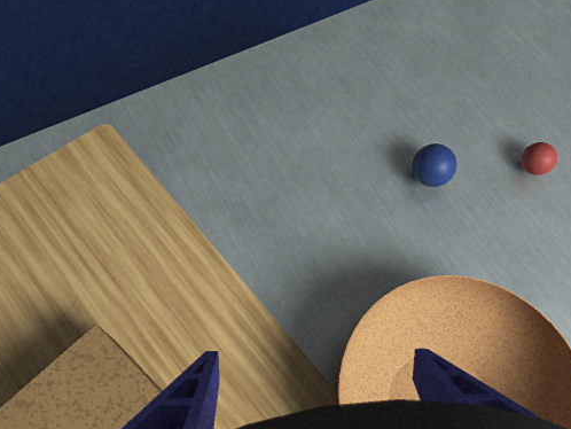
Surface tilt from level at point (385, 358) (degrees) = 29
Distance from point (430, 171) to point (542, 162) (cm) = 11.1
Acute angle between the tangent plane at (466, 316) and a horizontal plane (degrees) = 42
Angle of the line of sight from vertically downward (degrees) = 27
